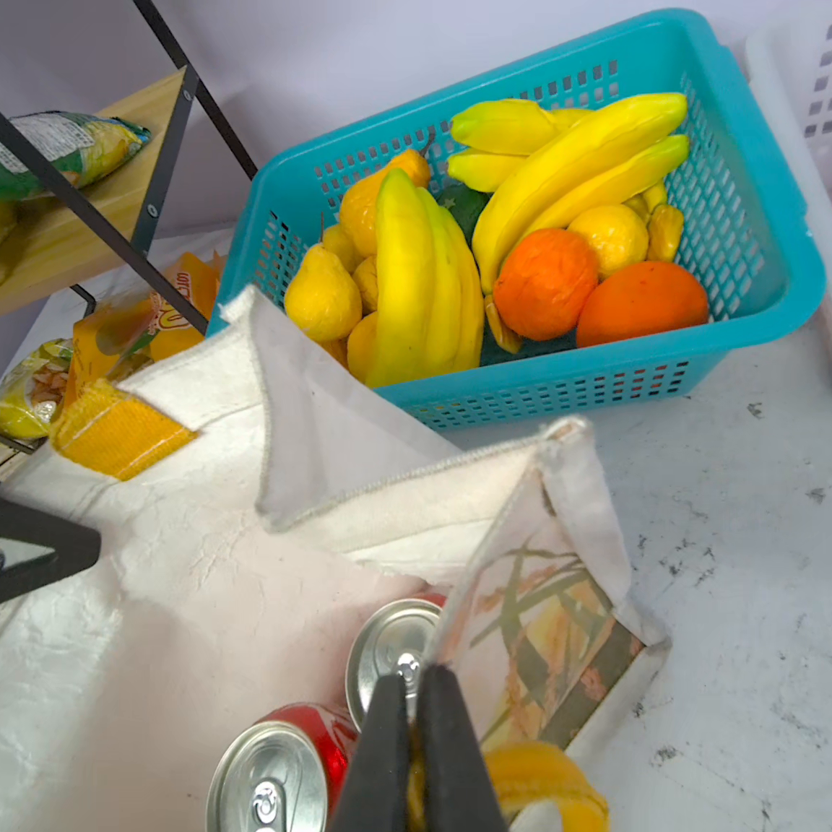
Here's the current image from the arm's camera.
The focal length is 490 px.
Starting from the current fingertip position, how should the arm move in the gripper frame to reach the orange toy fruit seen at (547,281)? Give it in metres.
=> Right by 0.09 metres, then up by 0.02 metres, then forward by 0.25 metres.
Compute the distance from the fingertips to the teal basket seen at (749,250). Give it in metres.
=> 0.27 metres.
